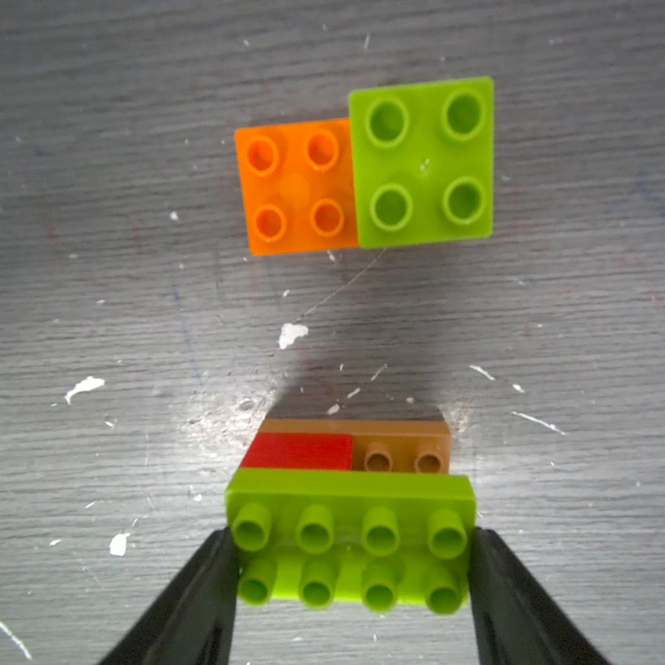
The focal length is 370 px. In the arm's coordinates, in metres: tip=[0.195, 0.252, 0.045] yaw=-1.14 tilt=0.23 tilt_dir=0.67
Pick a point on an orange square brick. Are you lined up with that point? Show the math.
Orange square brick: at (296, 162)
Where the gripper would land: (367, 546)
Error right in the picture ≈ -0.021 m
Error up in the picture ≈ 0.089 m
Picture right, in the arm's axes = (cos(yaw), sin(yaw)) = (cos(-1.14), sin(-1.14)) = (0.418, -0.909)
Picture up, in the arm's axes = (-sin(yaw), cos(yaw)) = (0.909, 0.418)
Move = error right × picture right + error up × picture up = -0.021 × (0.418, -0.909) + 0.089 × (0.909, 0.418) = (0.072, 0.056) m
Goal = tip + move = (0.195, 0.252) + (0.072, 0.056) = (0.267, 0.308) m
Distance to move = √(0.072² + 0.056²) = 0.091 m
Lined up (within 0.02 m)? 0.091 ≥ 0.02, so no
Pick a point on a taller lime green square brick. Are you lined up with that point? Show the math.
Taller lime green square brick: at (421, 128)
Where the gripper would land: (367, 546)
Error right in the picture ≈ 0.010 m
Error up in the picture ≈ 0.092 m
Picture right, in the arm's axes = (cos(yaw), sin(yaw)) = (cos(-1.14), sin(-1.14)) = (0.418, -0.909)
Picture up, in the arm's axes = (-sin(yaw), cos(yaw)) = (0.909, 0.418)
Move = error right × picture right + error up × picture up = 0.010 × (0.418, -0.909) + 0.092 × (0.909, 0.418) = (0.088, 0.029) m
Goal = tip + move = (0.195, 0.252) + (0.088, 0.029) = (0.283, 0.281) m
Distance to move = √(0.088² + 0.029²) = 0.093 m
Lined up (within 0.02 m)? 0.093 ≥ 0.02, so no
